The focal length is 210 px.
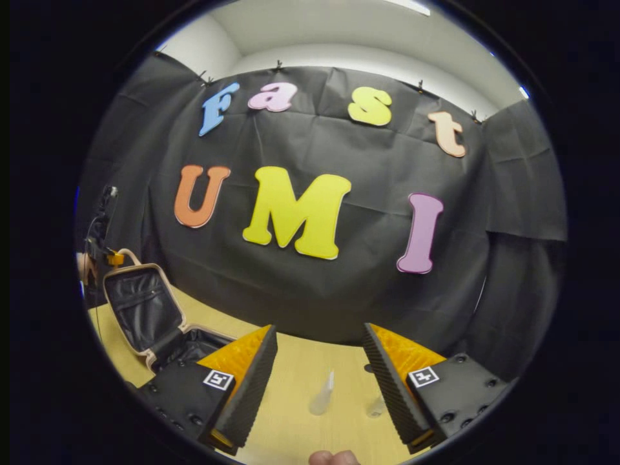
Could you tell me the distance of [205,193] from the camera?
0.855 m

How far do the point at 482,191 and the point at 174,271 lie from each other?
1.521 meters

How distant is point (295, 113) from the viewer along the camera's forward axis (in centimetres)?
77.2

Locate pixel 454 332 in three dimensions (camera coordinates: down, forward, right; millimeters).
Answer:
(500, 699, 668)

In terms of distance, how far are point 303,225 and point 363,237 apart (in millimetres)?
227

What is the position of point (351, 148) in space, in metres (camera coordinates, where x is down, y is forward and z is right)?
(-0.373, 0.752, 0.154)

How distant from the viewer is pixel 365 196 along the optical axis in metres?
0.740

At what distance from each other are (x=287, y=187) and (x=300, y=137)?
0.242 meters

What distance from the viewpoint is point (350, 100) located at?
0.752m

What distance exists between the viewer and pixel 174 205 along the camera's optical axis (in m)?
0.877

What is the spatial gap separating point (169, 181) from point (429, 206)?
120.0 centimetres

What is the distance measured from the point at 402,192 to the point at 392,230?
16.8 cm

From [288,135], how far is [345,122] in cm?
23.7

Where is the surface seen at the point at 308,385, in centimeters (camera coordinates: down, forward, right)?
(49.5, 45.7, -0.9)

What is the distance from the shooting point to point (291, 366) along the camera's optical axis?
548mm

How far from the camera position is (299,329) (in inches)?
30.95

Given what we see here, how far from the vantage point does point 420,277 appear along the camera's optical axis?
0.725 m

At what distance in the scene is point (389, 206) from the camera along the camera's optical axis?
2.398 ft
